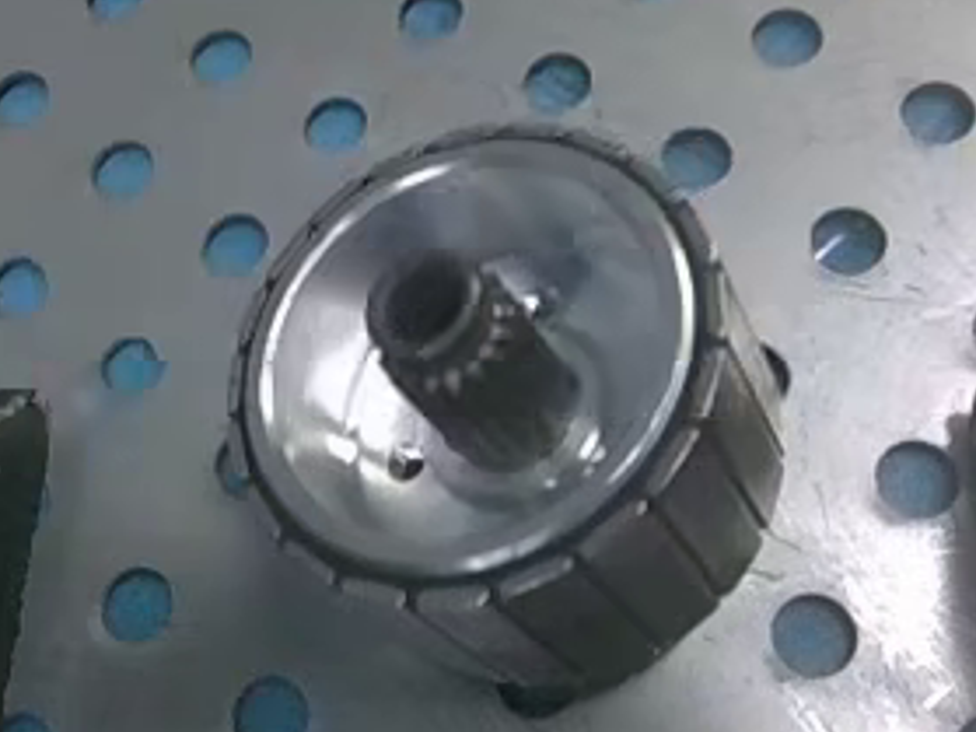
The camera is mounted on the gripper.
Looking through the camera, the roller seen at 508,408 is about 8 cm away.
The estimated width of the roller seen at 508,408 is 3 cm.
